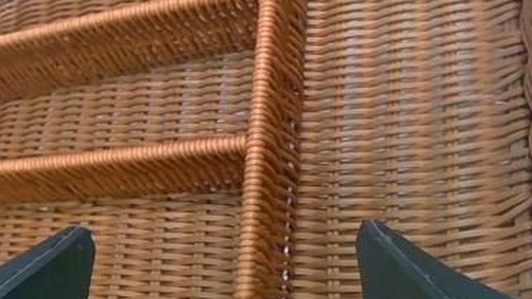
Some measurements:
**Question:** How much further along its pointing direction must the tool tip go to reach the level of the tray at pixel (x=308, y=29)? No need to be exact.
**Answer:** About 7 inches.

**Question:** need to line the fingers up with the tray at pixel (x=308, y=29), which way, left or right?
**Answer:** Right.

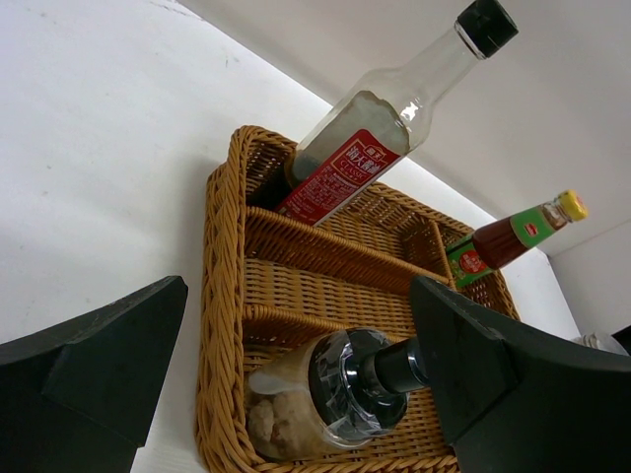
**Question:** How much further along its pointing direction must the tool tip go to reach the level of the wicker tray at pixel (x=286, y=281)? No need to be exact.
**Answer:** About 5 inches.

**Question:** need to line the fingers up with the wicker tray at pixel (x=286, y=281), which way, left or right?
**Answer:** Left.

